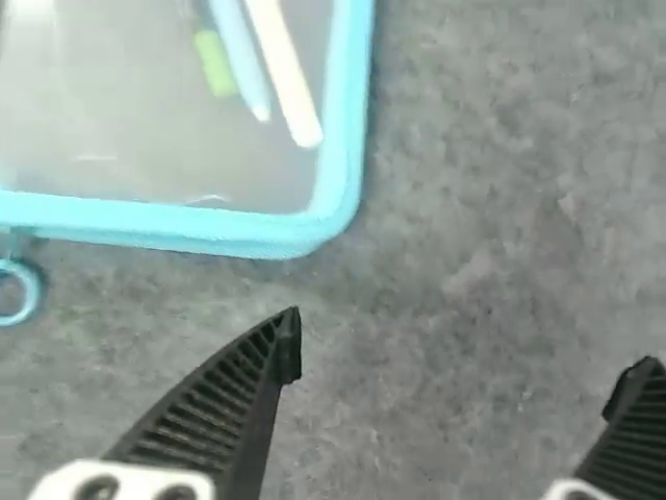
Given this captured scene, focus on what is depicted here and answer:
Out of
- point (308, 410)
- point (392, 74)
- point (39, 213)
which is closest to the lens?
point (39, 213)

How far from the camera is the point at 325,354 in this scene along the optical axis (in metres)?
0.179

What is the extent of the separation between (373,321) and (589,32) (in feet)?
0.539

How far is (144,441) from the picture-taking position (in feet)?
0.269

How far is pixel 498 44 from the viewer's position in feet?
0.674

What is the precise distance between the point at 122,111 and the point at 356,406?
0.464 ft

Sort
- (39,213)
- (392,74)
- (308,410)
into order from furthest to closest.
1. (392,74)
2. (308,410)
3. (39,213)

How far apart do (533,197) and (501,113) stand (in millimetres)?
39

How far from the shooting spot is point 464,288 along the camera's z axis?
19.0 cm

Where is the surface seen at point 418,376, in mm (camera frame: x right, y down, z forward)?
(29, 49, 183)

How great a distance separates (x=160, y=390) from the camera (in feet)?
0.553

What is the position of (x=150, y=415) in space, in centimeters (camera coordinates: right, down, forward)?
(-3.6, 3.1, 8.8)

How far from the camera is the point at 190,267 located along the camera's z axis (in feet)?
0.572

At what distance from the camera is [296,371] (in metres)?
0.119

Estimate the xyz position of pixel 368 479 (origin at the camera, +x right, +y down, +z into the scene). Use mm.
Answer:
(9, 86, 176)

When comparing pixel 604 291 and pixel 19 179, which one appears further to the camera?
pixel 604 291

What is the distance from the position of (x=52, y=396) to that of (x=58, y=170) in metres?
0.080

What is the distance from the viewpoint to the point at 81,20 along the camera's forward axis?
6.99 inches

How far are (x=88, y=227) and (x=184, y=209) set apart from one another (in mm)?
31

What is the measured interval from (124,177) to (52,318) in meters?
0.056

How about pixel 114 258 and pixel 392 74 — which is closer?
pixel 114 258

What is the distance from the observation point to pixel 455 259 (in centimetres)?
19.1

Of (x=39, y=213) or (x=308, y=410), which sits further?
(x=308, y=410)
